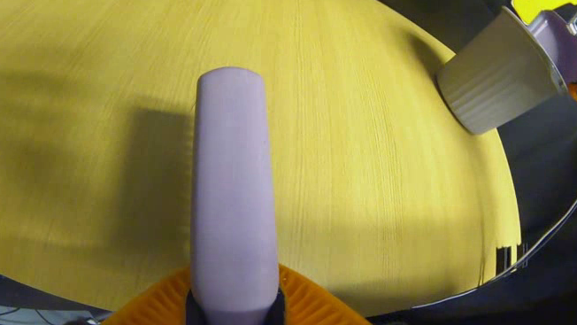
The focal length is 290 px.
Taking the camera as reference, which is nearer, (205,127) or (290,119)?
(205,127)

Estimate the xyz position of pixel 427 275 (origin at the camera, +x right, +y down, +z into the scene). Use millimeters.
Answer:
(184, 164, 304)

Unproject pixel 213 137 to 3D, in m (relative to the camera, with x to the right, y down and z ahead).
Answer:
(-0.034, -0.013, 0.124)

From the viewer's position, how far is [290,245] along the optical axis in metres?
0.233

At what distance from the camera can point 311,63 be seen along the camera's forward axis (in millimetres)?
347

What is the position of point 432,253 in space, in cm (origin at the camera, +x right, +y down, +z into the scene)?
(19.4, 13.6, 32.1)

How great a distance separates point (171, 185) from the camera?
20.0 cm

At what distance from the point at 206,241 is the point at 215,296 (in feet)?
0.087

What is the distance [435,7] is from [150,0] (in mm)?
712

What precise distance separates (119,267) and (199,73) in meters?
0.211

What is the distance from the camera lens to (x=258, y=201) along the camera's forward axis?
0.118 m

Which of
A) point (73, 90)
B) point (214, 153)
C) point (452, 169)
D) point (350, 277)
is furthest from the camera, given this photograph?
point (452, 169)

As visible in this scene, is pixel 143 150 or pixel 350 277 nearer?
pixel 143 150

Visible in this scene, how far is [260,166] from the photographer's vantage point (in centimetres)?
12.5

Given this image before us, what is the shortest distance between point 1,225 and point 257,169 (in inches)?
7.45

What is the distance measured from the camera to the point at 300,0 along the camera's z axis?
16.50 inches

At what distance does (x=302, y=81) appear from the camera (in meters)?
0.322

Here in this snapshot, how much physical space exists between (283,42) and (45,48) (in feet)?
0.941

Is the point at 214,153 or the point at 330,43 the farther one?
the point at 330,43

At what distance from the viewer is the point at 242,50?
29.7cm

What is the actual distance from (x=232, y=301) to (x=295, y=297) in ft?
0.091

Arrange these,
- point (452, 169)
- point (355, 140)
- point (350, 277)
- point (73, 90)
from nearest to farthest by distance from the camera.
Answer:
1. point (73, 90)
2. point (350, 277)
3. point (355, 140)
4. point (452, 169)

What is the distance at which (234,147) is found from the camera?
12.2 centimetres
